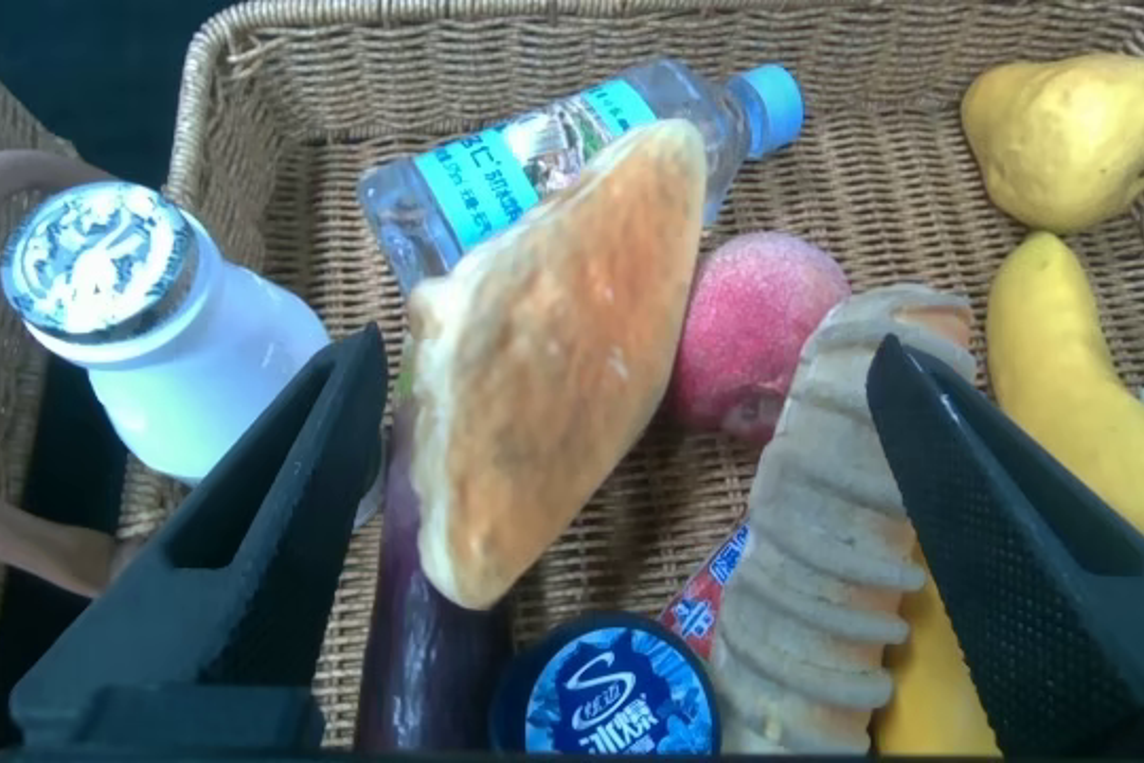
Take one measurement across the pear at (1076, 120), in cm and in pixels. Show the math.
Physical size: about 6.6 cm
Edges: (1070, 58), (1089, 227)
Size in pixels = sqrt((1089 - 1070)^2 + (227 - 58)^2) = 170 px
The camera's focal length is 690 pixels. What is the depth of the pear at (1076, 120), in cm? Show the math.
Distance from the camera = focal length * physical size / size in pixels = 690 * 6.6 / 170 = 26.8 cm
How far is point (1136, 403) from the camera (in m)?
0.20
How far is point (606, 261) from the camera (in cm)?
19.9
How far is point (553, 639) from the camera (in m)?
0.15
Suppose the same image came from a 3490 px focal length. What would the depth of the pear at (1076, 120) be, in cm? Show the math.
Distance from the camera = focal length * physical size / size in pixels = 3490 * 6.6 / 170 = 135.5 cm
